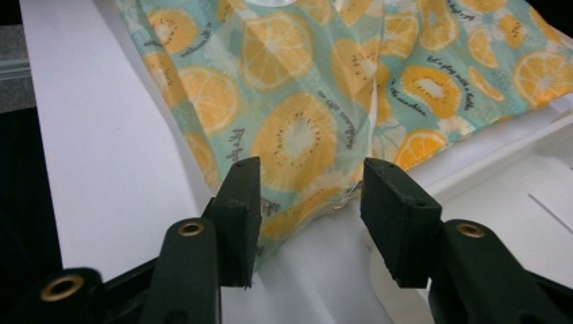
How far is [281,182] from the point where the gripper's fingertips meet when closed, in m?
0.026

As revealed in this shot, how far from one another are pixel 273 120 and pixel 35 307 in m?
0.116

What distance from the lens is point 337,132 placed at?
0.475 ft

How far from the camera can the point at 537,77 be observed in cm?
22.5

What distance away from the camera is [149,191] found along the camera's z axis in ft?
0.513

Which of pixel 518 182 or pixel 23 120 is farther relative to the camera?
pixel 23 120

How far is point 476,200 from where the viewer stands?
18.5cm

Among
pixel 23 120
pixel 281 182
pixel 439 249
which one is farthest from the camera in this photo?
pixel 23 120

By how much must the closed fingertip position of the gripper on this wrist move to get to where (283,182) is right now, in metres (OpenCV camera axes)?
(-0.010, 0.003, 0.024)

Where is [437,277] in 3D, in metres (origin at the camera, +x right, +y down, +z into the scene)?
(0.036, 0.027, 0.069)

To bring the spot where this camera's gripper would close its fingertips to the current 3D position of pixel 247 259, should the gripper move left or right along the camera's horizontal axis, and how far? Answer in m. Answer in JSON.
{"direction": "left", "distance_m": 0.019}

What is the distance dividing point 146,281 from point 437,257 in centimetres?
6.8

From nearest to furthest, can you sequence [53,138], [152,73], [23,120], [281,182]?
[281,182]
[53,138]
[152,73]
[23,120]

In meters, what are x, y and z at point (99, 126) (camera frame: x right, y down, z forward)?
(-0.111, -0.021, 0.174)

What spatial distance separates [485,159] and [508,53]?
13.8cm

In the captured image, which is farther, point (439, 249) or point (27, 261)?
point (27, 261)

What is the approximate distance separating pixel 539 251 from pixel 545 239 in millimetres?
11

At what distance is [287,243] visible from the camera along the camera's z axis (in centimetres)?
15.2

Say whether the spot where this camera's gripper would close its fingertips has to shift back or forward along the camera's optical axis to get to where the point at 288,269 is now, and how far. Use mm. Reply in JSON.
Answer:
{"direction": "forward", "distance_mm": 32}

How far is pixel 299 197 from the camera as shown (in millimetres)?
137

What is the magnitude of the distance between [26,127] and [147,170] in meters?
0.195

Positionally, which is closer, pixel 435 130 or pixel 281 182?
pixel 281 182

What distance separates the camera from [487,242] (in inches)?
2.48

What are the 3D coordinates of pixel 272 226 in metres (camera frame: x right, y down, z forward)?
(-0.006, 0.029, 0.134)

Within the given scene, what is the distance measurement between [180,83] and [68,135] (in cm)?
7.0

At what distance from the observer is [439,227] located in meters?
0.070

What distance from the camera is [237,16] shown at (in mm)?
174
